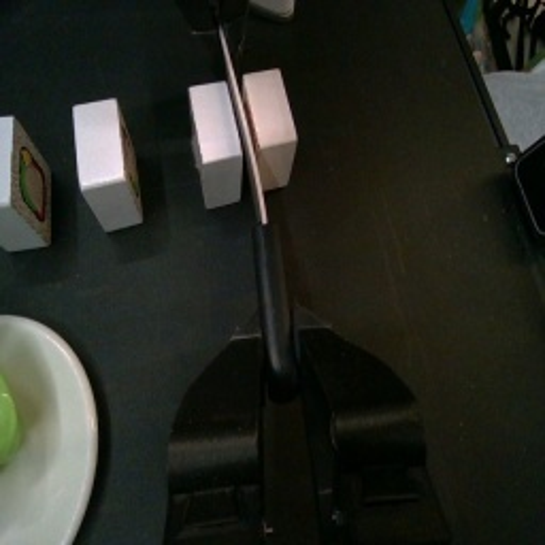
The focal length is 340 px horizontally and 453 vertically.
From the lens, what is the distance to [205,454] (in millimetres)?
71

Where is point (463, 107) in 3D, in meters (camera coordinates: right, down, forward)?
(0.135, -0.090, 0.236)

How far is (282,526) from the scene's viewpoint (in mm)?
160

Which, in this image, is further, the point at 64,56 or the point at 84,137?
the point at 64,56

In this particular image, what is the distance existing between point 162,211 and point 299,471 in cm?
12.9

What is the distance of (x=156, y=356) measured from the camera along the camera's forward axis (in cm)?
17.1

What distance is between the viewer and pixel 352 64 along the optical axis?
233mm

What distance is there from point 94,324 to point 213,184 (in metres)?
0.083

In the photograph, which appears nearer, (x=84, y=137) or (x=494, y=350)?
(x=84, y=137)

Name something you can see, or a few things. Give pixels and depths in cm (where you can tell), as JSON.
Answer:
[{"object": "white plate", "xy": [54, 458], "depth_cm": 15.1}, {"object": "knife", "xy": [245, 128]}]

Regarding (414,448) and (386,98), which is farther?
(386,98)

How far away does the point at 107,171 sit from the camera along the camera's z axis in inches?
6.21

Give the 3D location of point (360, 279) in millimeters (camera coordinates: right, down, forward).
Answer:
(51, 2, 195)

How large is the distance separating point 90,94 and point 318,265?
0.159m

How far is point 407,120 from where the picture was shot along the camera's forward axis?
22.7cm

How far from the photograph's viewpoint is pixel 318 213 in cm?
20.2

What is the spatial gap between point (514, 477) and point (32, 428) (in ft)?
0.803

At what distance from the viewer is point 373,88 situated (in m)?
0.230
